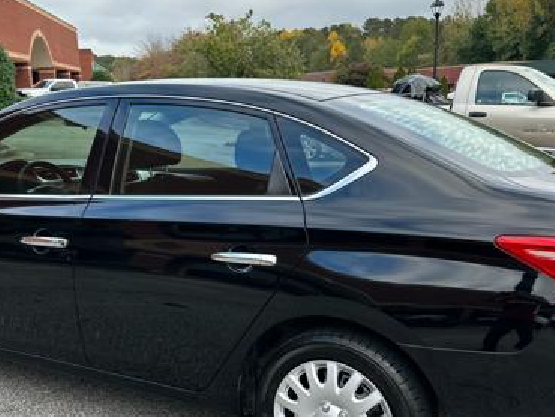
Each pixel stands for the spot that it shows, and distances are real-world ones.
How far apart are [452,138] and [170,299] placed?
1394 mm

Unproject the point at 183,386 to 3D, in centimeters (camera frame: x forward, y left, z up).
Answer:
(281, 41, -78)

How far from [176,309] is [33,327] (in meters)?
0.88

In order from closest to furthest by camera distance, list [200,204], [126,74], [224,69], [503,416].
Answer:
[503,416] < [200,204] < [224,69] < [126,74]

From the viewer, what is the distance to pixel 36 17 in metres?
52.1

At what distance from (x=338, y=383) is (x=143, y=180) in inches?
48.0

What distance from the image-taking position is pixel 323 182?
253 centimetres

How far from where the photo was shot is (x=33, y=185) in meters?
3.20

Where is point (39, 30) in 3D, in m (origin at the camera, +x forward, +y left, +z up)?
(52.70, 19.23, 14.32)

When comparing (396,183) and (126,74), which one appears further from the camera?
(126,74)

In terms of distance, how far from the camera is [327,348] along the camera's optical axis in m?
2.42

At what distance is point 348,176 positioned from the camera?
2515 millimetres

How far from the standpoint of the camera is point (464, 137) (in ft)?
9.89

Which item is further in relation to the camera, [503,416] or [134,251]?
[134,251]

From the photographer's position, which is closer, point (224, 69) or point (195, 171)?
point (195, 171)

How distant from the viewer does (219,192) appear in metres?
2.68

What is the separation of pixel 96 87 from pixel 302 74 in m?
37.3

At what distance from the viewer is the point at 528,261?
7.13 ft

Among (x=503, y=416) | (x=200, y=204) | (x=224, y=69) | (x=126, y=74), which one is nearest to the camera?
(x=503, y=416)

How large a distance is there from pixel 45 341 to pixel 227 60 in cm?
3376

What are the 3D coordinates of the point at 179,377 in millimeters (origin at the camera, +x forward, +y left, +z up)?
(2801, 433, -742)

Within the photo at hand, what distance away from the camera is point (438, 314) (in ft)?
7.38

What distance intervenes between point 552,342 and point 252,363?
1.14 meters
